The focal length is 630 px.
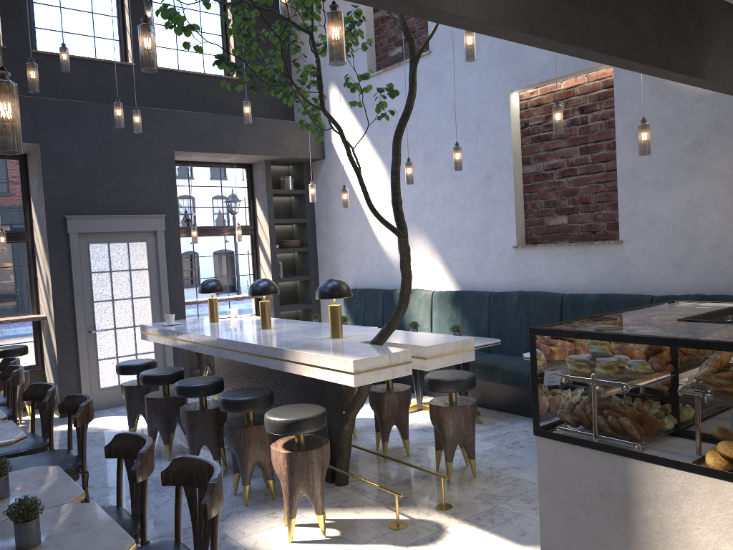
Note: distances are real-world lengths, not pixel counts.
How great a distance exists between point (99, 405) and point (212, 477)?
555 cm

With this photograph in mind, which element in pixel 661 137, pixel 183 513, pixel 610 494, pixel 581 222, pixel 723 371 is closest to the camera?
pixel 723 371

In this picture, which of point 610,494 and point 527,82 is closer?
point 610,494

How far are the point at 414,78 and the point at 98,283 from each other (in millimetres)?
4870

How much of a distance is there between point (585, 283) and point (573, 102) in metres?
1.75

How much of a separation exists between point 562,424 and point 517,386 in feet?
11.2

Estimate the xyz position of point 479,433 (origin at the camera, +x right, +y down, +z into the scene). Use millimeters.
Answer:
(985, 1333, 5547)

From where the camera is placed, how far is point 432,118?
24.3 feet

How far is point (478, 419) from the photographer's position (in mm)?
5845

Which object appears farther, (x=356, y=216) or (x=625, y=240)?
(x=356, y=216)

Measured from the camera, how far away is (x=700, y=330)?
7.59 ft

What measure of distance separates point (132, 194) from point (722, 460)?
687 cm

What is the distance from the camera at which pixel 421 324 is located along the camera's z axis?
7.55 metres

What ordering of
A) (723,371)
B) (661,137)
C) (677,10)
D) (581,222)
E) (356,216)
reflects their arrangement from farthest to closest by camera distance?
(356,216) > (581,222) > (661,137) > (677,10) > (723,371)

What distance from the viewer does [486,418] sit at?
601 centimetres

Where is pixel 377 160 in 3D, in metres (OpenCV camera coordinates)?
(0.14, -1.57, 8.26)

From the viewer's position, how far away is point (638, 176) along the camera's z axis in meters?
5.52

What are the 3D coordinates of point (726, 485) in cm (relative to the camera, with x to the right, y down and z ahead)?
(116, 66, 205)

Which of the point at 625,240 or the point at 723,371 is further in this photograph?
the point at 625,240

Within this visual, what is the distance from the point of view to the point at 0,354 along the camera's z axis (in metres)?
6.75

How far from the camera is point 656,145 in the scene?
537cm

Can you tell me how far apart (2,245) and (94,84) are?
232 cm

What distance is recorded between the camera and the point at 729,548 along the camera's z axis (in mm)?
2059
